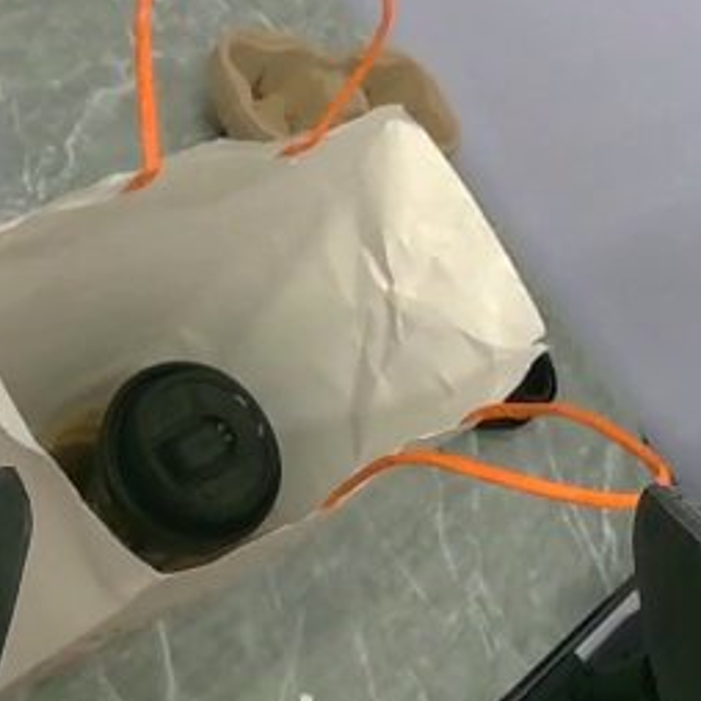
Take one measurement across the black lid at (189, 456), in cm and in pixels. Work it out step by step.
Physical size ≈ 7.9 cm
Edge pixels: (130, 516), (249, 397)
Size in pixels = sqrt((249 - 130)^2 + (516 - 397)^2) = 168 px
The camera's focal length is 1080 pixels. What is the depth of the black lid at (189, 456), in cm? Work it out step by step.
Distance = focal length * physical size / size in pixels = 1080 * 7.9 / 168 = 50.8 cm
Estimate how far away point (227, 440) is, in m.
0.496
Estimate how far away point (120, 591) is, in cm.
29.0
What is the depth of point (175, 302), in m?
0.493
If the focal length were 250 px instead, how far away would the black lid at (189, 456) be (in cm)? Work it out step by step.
Distance = focal length * physical size / size in pixels = 250 * 7.9 / 168 = 11.8 cm
